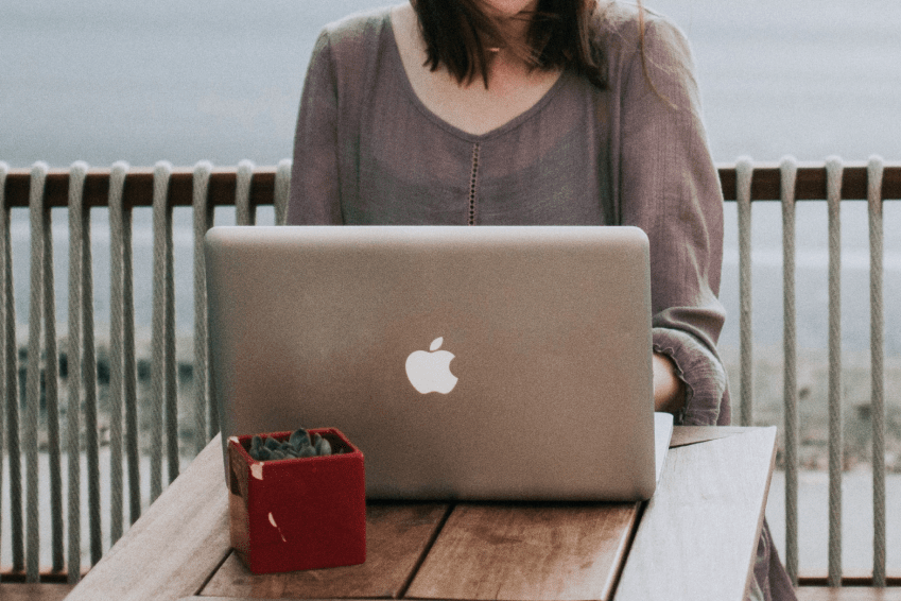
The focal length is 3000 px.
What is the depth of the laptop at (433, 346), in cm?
237.6
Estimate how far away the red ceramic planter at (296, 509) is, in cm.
234.3
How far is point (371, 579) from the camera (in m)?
2.35
